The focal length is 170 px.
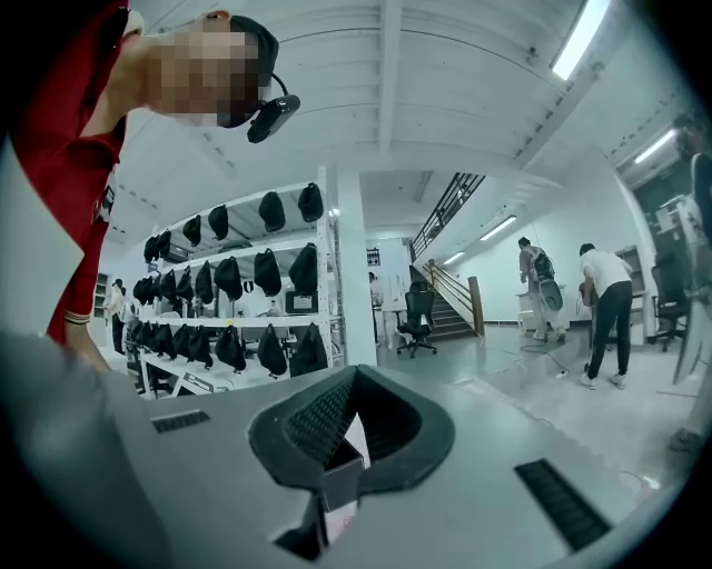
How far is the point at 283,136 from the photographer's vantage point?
4.573ft

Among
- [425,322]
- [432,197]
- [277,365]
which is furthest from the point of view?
[432,197]

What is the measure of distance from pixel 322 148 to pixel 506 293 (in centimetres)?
470.9

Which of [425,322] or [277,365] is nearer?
[277,365]

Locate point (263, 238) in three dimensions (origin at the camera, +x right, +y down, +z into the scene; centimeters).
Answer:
(-97.6, -45.6, 156.9)

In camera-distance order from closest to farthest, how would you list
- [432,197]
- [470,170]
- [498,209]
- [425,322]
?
[470,170]
[425,322]
[498,209]
[432,197]

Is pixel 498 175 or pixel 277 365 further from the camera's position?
pixel 498 175

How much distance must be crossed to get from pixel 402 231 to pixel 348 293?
18.152ft

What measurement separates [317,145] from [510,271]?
176.59 inches

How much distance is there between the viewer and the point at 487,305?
3.95 m

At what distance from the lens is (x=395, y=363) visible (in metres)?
2.23

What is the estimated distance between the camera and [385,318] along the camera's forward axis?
3.48 m

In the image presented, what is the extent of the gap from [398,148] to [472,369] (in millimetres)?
2697

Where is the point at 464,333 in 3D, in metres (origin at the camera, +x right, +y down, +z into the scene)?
(2.270, 1.099, 3.158)

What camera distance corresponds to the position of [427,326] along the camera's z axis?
242.2 cm

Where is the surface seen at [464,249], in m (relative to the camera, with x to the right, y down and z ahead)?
(3.267, -1.016, 4.613)

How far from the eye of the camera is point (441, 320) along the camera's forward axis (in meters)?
3.60

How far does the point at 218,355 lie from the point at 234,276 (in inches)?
18.00

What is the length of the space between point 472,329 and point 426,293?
73.43 inches

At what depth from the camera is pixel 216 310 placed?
3.94m

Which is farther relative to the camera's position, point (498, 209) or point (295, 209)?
point (498, 209)

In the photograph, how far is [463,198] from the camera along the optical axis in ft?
10.57

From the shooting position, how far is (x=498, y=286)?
3.52 metres
